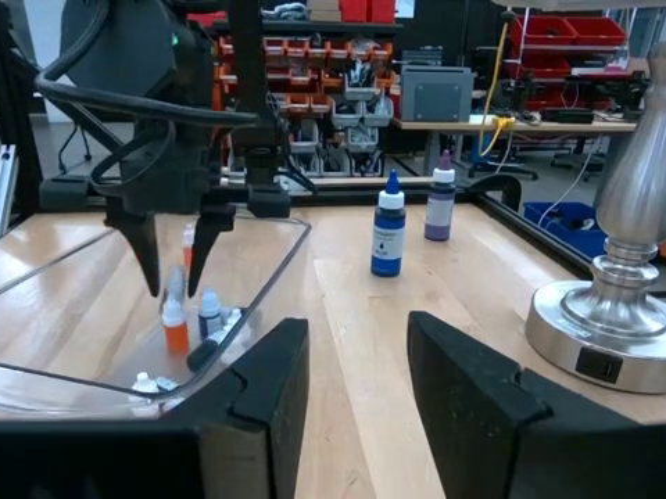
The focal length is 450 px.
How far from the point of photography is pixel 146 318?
1.319ft

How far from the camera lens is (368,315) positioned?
419 millimetres

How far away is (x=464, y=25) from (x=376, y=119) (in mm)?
2221

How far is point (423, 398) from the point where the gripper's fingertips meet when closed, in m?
0.023

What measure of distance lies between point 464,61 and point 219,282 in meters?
3.907

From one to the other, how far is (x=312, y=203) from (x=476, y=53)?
11.793ft

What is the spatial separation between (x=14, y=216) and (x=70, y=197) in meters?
0.433

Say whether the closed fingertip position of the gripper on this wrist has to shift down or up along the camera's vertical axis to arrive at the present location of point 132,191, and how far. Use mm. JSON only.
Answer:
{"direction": "up", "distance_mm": 54}

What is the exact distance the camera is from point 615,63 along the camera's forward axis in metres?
3.827

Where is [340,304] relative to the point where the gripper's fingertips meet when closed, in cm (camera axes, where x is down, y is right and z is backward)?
(3.4, 0.0, -32.7)

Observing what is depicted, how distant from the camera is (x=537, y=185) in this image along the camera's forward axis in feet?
11.672

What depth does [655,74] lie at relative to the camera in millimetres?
303

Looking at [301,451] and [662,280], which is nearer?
[301,451]

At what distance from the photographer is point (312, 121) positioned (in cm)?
215.0

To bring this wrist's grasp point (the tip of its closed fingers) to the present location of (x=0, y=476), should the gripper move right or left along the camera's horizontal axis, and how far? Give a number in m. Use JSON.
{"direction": "left", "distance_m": 0.033}

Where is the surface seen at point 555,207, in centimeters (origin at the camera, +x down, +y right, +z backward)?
(-24.7, 130.3, -266.7)

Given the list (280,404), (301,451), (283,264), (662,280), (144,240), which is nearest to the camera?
(280,404)

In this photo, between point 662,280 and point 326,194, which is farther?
point 662,280

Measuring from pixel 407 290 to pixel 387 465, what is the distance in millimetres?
224

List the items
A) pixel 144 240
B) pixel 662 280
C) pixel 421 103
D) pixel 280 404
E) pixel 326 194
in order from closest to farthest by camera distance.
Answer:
pixel 280 404 → pixel 144 240 → pixel 326 194 → pixel 421 103 → pixel 662 280

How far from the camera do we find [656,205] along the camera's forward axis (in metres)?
0.316

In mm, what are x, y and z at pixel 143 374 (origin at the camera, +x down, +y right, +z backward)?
(93, -141, -326)

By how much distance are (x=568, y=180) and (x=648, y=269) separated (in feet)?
12.412

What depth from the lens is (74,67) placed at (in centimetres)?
22.9

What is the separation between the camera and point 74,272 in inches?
19.00

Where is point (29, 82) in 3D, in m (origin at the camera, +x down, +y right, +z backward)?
(-0.230, -0.418, -0.599)

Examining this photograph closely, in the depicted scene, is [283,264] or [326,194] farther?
[326,194]
